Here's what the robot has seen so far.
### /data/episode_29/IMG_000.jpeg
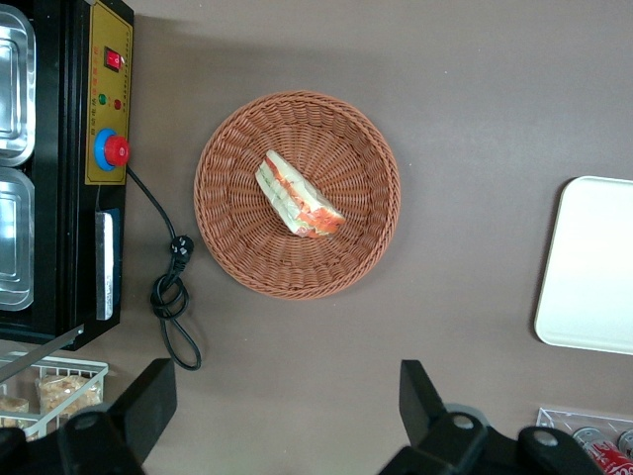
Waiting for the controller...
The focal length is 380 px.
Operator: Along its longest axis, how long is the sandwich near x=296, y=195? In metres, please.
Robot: 0.140
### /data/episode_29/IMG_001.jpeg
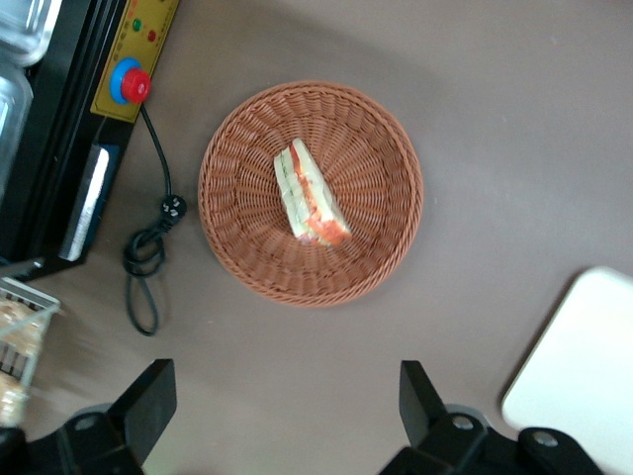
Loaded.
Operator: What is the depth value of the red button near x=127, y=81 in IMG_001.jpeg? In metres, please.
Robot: 0.461
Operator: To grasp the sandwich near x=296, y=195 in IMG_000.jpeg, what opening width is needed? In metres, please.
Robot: 0.056
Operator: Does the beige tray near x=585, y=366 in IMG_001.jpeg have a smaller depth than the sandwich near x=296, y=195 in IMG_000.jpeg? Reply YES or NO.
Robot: NO
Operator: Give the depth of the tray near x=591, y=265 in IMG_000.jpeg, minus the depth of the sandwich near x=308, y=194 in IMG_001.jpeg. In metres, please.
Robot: 0.136
